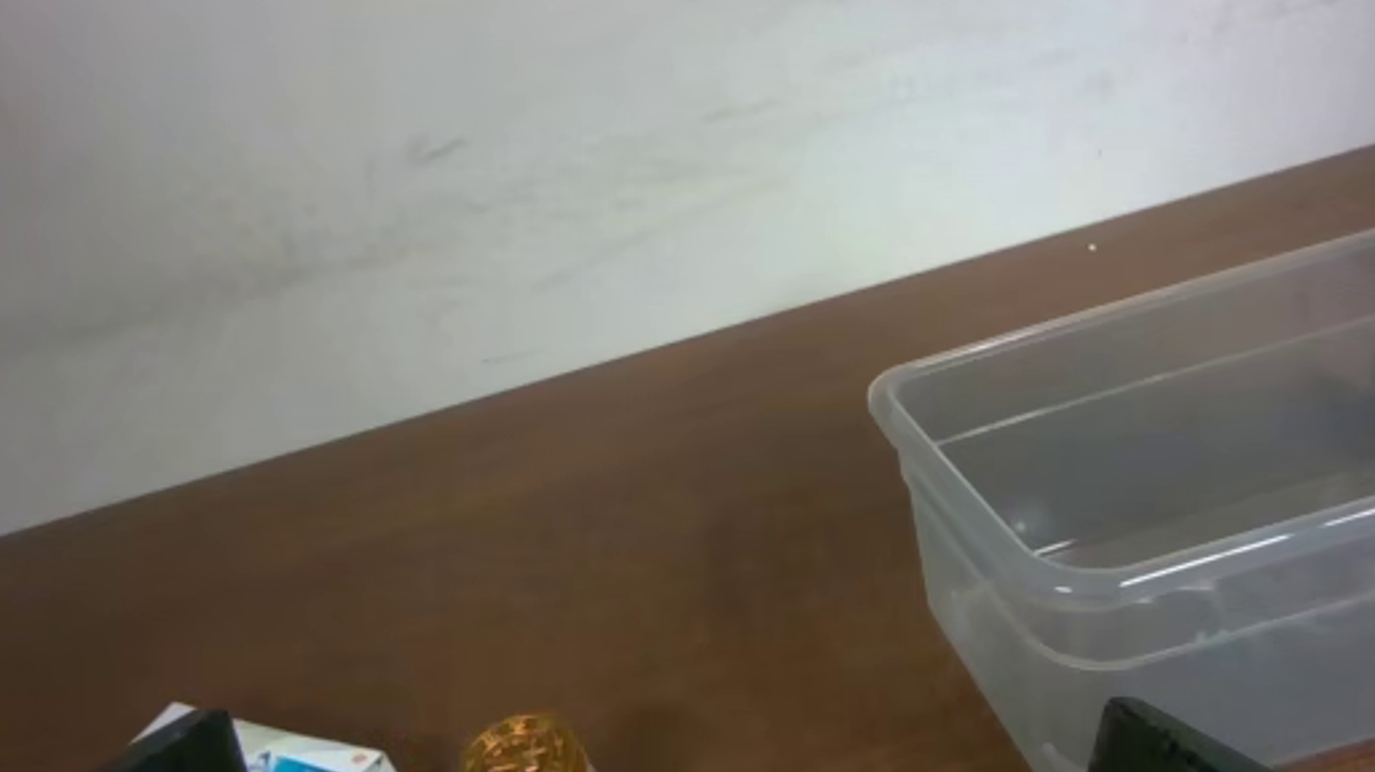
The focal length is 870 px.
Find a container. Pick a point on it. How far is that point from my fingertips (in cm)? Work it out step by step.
Where the fingertips would meet: at (667, 750), depth ≈ 9.5 cm
Container: at (1218, 505), depth ≈ 35.5 cm
Ahead = object depth - fingertip depth = 35.5 - 9.5 = 26.0 cm
Right of the fingertips ≈ 22.3 cm
Down from the fingertips ≈ -0.8 cm
Distance = √(ahead² + right² + down²) = √(26.0² + 22.3² + (-0.8)²) = 34.3 cm
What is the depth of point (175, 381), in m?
0.587
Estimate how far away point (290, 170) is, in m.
0.540
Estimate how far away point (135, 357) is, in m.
0.575
